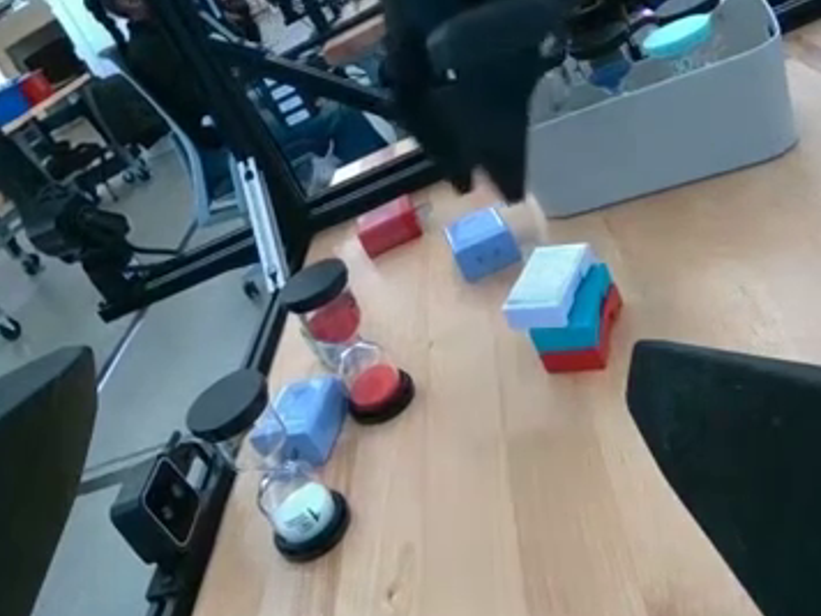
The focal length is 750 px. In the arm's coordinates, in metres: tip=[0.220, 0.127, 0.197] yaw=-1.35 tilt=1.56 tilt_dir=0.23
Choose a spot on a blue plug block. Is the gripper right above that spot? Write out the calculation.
Blue plug block: pixel (577, 335)
Where the gripper would land: below the image
Error right in the image ≈ 0.056 m
Error up in the image ≈ 0.273 m
Image right, in the arm's axes = (cos(yaw), sin(yaw)) = (cos(-1.35), sin(-1.35)) = (0.219, -0.976)
Image up, in the arm's axes = (-sin(yaw), cos(yaw)) = (0.976, 0.219)
Move = error right × image right + error up × image up = 0.056 × (0.219, -0.976) + 0.273 × (0.976, 0.219) = (0.279, 0.005) m
Target = tip + move = (0.220, 0.127) + (0.279, 0.005) = (0.499, 0.132) m
Length of the move = √(0.279² + 0.005²) = 0.279 m
Lined up (within 0.02 m)? 0.279 ≥ 0.02, so no
